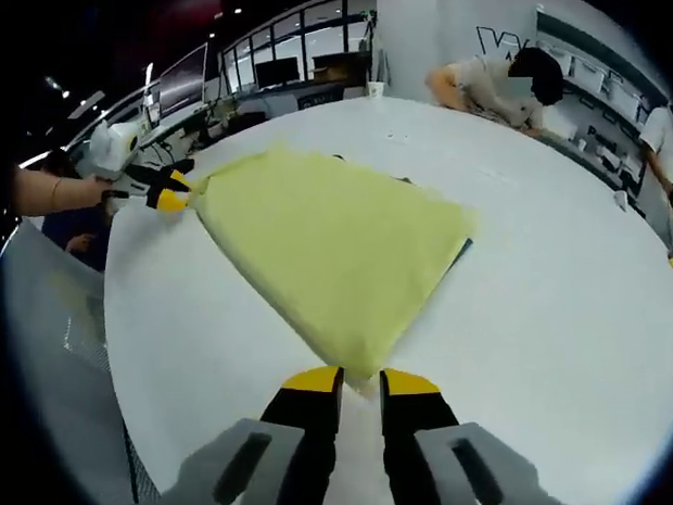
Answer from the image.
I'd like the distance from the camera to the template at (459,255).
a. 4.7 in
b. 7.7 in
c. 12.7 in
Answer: b.
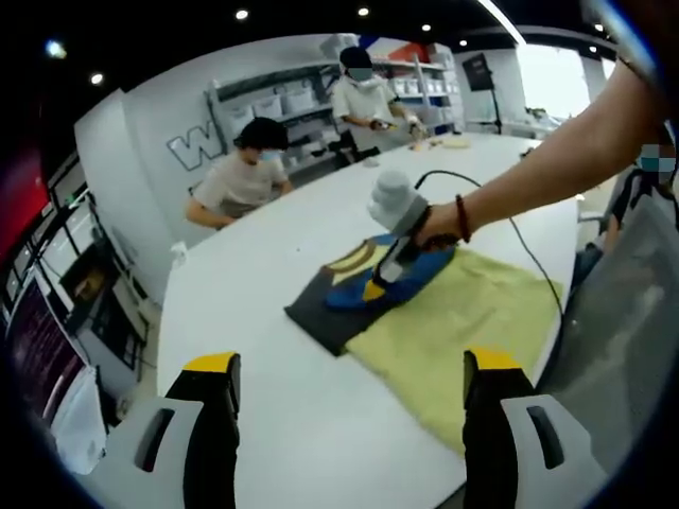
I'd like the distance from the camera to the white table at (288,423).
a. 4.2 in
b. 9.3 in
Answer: b.
